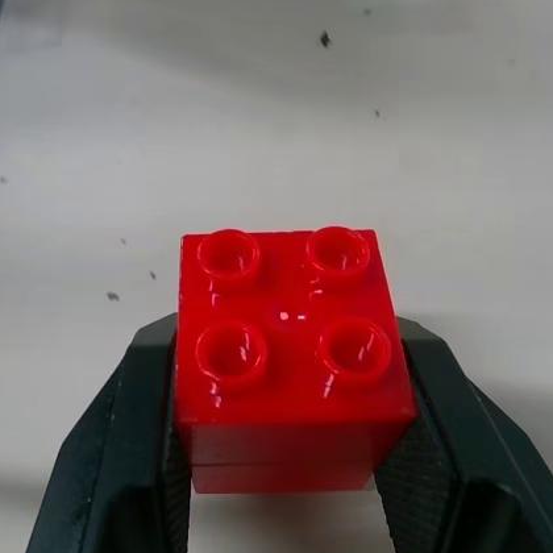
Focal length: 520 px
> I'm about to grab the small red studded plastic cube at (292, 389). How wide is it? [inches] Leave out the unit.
1.2
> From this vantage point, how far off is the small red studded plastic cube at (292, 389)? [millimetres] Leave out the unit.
66
